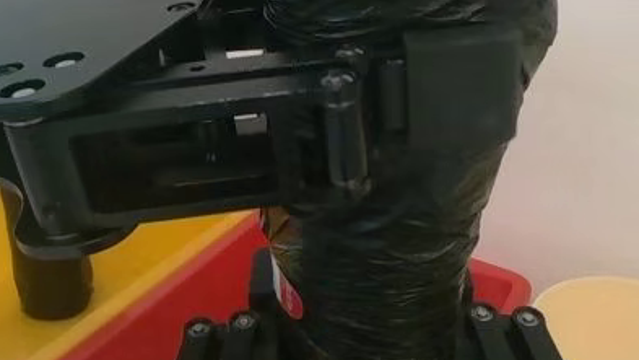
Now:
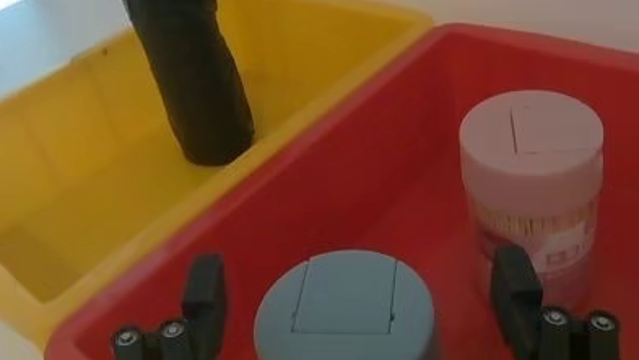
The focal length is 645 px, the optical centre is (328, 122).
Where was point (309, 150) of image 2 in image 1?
[157, 304]
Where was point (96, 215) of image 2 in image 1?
out of view
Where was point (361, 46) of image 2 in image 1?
[195, 220]
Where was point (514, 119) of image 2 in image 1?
hidden
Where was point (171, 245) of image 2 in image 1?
out of view
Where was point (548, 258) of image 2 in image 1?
out of view
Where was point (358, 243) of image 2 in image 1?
out of view
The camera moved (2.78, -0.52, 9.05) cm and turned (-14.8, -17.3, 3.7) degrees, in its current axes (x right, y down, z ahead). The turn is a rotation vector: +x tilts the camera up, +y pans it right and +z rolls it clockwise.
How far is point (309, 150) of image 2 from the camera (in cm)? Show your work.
Match in image 1: (157, 304)
Lens distortion: small
Without the rotation = (157, 304) rotated by (14.8, 17.3, -3.7) degrees = (365, 133)
Shift in x = 365 - 309 = 56 px
Pixels from centre = 365 - 328 = 37 px
Depth = (focal length * move right - pixels from centre * move ahead) / shift = (645 * 2.78 - 37 * 9.05) / 56 = (1793.1 - 334.85) / 56 = 1458.25 / 56 = 26.0 cm
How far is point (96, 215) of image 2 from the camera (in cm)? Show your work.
Match in image 1: out of view, so can't triangulate
Depth by eye ~ 35.9 cm
